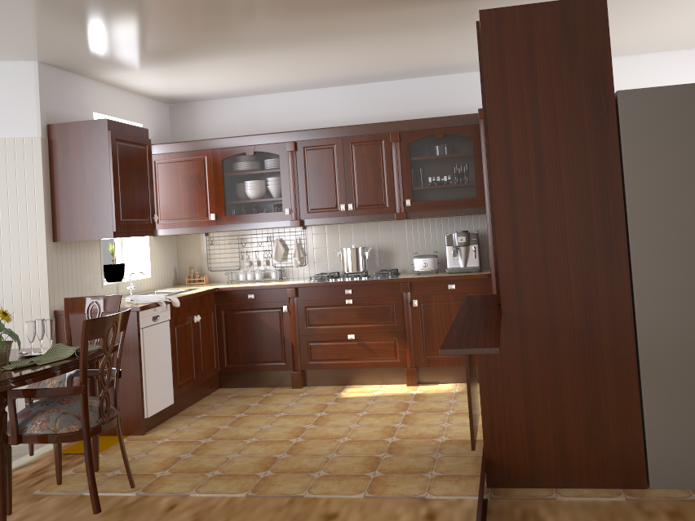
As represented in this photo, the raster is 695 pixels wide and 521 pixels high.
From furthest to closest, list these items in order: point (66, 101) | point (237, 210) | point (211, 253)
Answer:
point (211, 253) > point (237, 210) > point (66, 101)

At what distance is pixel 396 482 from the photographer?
11.6 ft

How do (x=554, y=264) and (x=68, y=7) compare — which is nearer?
(x=554, y=264)

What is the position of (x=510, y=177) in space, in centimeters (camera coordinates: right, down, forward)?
(74, -38, 326)

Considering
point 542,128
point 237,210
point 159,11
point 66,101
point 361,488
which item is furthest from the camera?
point 237,210

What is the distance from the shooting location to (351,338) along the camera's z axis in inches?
221

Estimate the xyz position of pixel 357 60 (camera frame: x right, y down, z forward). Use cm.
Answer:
(7, -147, 520)

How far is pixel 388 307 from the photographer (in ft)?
18.2

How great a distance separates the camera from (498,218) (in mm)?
3286

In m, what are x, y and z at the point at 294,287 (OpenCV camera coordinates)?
(-0.41, 0.21, 5.67)

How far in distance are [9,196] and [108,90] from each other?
1.29m

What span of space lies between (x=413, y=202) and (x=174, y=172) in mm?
2030

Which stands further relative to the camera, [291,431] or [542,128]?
[291,431]

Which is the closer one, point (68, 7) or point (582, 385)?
point (582, 385)

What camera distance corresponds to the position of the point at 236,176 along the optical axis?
19.3 feet

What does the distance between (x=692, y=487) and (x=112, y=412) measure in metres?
2.48

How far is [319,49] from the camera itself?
4.79 m

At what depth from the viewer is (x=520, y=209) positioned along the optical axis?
3.26m

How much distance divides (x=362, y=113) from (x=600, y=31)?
314 centimetres

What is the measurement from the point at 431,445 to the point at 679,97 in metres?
2.20

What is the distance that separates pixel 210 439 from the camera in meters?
4.47

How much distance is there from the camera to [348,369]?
224 inches

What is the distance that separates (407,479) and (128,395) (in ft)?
6.66
